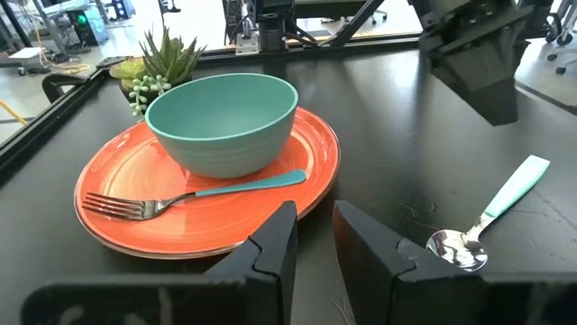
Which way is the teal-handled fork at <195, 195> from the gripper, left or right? Left.
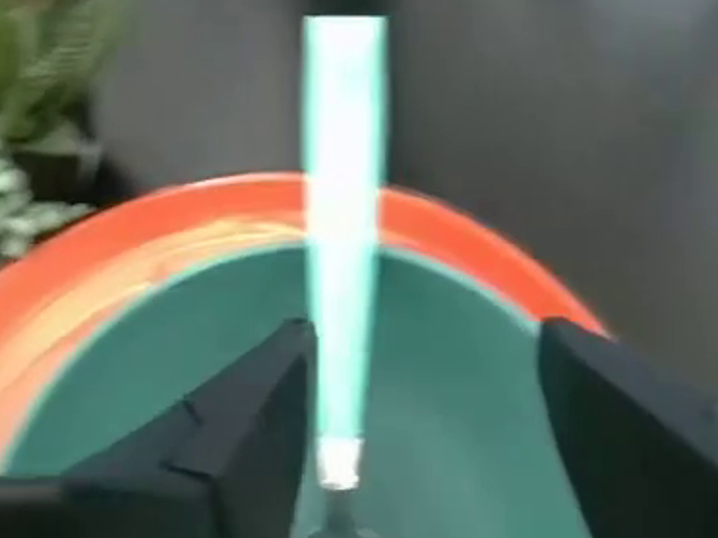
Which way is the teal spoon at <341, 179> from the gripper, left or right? Left.
